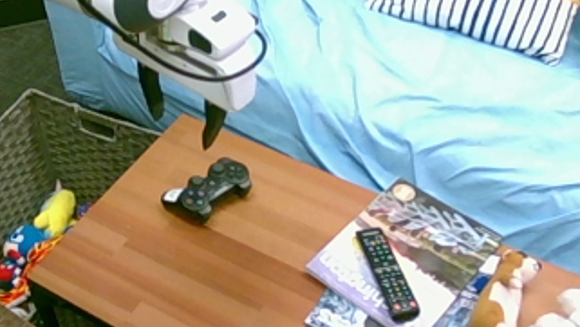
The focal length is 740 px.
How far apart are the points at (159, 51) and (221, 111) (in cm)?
10.5
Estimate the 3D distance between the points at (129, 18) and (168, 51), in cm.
18.0
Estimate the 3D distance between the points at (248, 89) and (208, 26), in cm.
9.2
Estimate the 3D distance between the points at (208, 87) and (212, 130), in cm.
8.0
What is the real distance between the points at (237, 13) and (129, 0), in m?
0.172
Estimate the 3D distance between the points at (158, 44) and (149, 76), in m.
0.072
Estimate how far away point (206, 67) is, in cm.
84.8
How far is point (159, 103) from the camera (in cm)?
97.7
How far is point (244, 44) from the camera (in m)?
0.826
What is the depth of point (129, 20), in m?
0.694
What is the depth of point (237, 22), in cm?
80.9
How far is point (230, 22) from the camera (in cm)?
80.6
